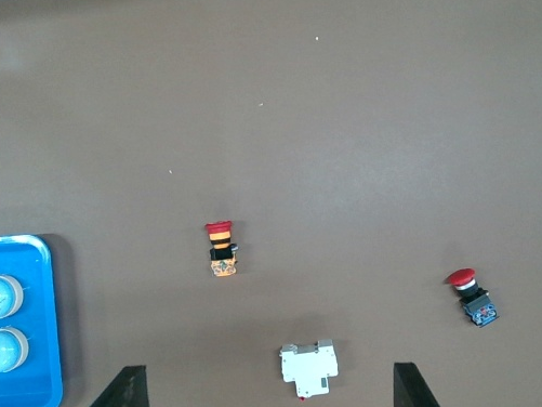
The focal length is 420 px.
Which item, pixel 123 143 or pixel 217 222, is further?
pixel 123 143

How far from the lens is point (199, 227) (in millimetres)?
629

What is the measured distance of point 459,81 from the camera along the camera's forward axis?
60.3 centimetres

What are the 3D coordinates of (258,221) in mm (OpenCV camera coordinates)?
(-18, 27, 623)

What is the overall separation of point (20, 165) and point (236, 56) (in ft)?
1.20

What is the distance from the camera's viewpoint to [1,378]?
645 millimetres

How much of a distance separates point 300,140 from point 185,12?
25.7cm

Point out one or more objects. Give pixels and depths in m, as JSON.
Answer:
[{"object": "tray", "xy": [14, 402], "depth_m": 0.634}]

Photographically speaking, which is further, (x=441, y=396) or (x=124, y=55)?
(x=124, y=55)

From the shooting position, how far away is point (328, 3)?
24.55 inches

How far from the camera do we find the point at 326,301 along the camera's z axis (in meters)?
0.61

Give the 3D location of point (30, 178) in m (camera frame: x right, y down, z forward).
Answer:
(-0.361, -0.038, 0.652)

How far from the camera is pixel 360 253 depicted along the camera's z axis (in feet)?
2.00

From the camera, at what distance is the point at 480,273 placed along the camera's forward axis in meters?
0.59

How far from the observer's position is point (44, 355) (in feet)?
2.10

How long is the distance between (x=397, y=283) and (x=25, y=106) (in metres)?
0.62

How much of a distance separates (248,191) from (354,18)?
0.30m
